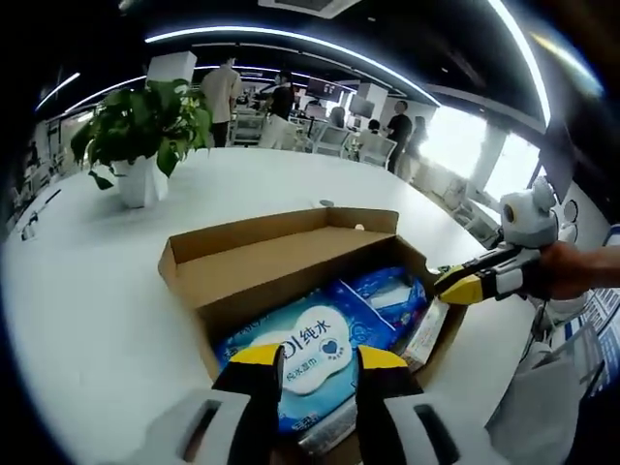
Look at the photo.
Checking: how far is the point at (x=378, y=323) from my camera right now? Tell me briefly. Approximately 21.7 centimeters.
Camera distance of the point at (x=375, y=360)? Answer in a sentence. Its depth is about 8.5 centimeters.
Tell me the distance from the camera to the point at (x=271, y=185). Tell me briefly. Maybe 54.2 centimeters.
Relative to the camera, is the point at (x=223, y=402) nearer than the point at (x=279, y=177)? yep
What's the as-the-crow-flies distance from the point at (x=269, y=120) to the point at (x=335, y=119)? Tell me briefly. Estimated: 83.7 centimeters.
